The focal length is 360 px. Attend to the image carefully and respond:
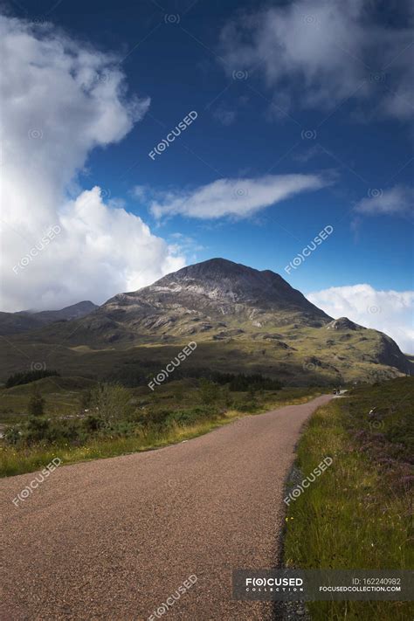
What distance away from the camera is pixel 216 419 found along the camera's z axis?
97.7 feet

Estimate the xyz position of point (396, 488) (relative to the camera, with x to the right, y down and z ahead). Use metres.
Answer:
(5.02, 4.73, 9.56)

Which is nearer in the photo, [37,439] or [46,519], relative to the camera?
[46,519]

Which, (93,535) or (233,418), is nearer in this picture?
(93,535)

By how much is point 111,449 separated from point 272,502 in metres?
8.83

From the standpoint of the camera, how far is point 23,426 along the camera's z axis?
1945 cm

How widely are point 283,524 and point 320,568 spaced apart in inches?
81.7

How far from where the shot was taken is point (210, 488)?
985 centimetres

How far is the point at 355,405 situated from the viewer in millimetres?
37000

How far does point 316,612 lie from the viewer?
4633 mm

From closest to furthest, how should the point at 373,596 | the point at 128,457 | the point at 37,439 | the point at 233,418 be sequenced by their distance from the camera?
the point at 373,596, the point at 128,457, the point at 37,439, the point at 233,418

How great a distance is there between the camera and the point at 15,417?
229 feet

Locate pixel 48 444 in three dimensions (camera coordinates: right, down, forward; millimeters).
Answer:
(-7466, 6294, 16953)

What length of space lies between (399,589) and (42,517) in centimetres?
638

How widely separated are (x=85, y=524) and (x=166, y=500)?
2176mm

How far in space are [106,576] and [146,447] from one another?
12.0 metres

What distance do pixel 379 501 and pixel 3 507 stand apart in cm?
846

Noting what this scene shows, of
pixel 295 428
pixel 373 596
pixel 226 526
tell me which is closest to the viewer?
pixel 373 596

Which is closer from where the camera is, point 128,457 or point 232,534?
point 232,534

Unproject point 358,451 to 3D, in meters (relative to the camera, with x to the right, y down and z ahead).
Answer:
(5.98, 5.58, 14.20)

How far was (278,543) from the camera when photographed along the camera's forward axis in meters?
6.60

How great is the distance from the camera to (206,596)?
486 cm

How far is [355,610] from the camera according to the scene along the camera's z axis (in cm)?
451
